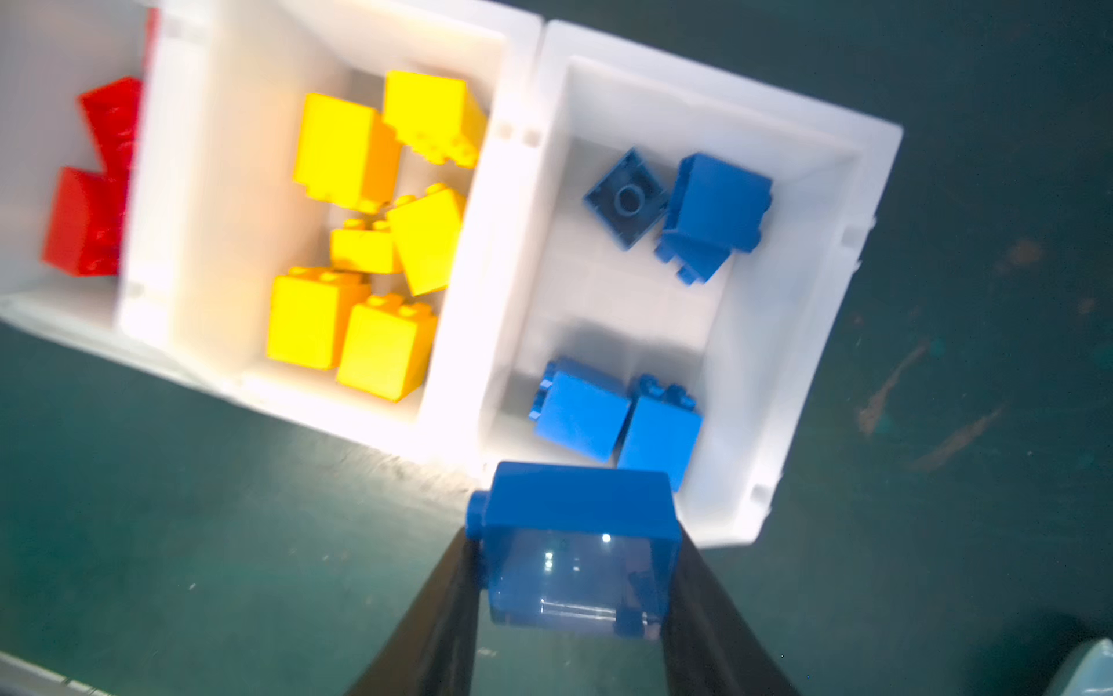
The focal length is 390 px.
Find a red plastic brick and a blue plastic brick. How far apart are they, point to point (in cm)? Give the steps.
Red plastic brick: pixel (94, 228), depth: about 19.4 cm
Blue plastic brick: pixel (628, 199), depth: about 18.9 cm
Gap across the image: about 26.6 cm
Depth gap = 19.4 - 18.9 = 0.5 cm
Distance = sqrt(gap across the image^2 + depth gap^2) = sqrt(26.6^2 + 0.5^2) = 26.6 cm
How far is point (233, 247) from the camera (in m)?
0.165
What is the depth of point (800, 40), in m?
0.194
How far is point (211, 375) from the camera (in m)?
0.173
